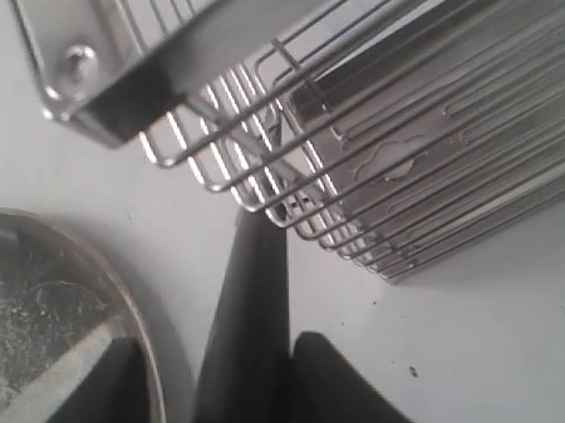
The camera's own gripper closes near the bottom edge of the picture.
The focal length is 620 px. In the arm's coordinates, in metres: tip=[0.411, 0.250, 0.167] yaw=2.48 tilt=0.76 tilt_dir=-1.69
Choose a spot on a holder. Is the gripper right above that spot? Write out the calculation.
Holder: at (230, 35)
Going straight down, the gripper lands at: (364, 416)
Offset right in the picture ≈ 0.022 m (measured parallel to the ground, though from here the point appears left of the landing spot)
Offset up in the picture ≈ 0.051 m
Picture right, in the arm's axes = (cos(yaw), sin(yaw)) = (cos(2.48), sin(2.48)) = (-0.789, 0.614)
Picture up, in the arm's axes = (-sin(yaw), cos(yaw)) = (-0.614, -0.789)
Move = offset right * picture right + offset up * picture up = 0.022 * (-0.789, 0.614) + 0.051 * (-0.614, -0.789) = (-0.049, -0.027) m
New position = tip + move = (0.411, 0.250) + (-0.049, -0.027) = (0.362, 0.223) m
Length of the move = sqrt((-0.049)^2 + (-0.027)^2) = 0.056 m
Lined up (within 0.02 m)? 0.056 >= 0.02, so no
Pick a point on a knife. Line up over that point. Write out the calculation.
Knife: at (241, 382)
Going straight down, the gripper lands at: (364, 416)
Offset right in the picture ≈ 0.012 m (measured parallel to the ground, though from here the point appears left of the landing spot)
Offset up in the picture ≈ 0.004 m
Picture right, in the arm's axes = (cos(yaw), sin(yaw)) = (cos(2.48), sin(2.48)) = (-0.789, 0.614)
Picture up, in the arm's axes = (-sin(yaw), cos(yaw)) = (-0.614, -0.789)
Move = offset right * picture right + offset up * picture up = 0.012 * (-0.789, 0.614) + 0.004 * (-0.614, -0.789) = (-0.012, 0.004) m
New position = tip + move = (0.411, 0.250) + (-0.012, 0.004) = (0.399, 0.254) m
Length of the move = sqrt((-0.012)^2 + 0.004^2) = 0.013 m
Already lined up (within 0.02 m)? 0.013 < 0.02, so yes
